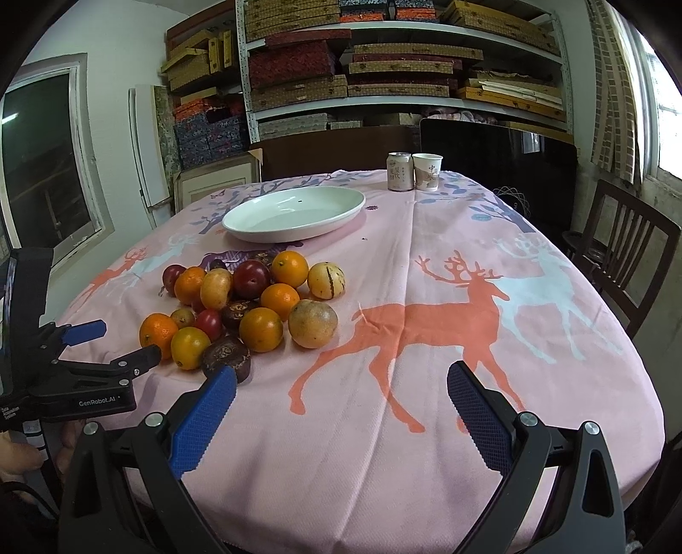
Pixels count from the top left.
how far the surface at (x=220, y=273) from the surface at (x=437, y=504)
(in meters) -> 0.256
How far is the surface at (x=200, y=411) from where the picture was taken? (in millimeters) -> 74
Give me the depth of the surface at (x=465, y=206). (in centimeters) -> 42.5
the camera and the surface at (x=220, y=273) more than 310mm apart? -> no
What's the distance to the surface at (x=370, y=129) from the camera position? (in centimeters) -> 115.4
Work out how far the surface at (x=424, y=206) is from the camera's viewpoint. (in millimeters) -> 466
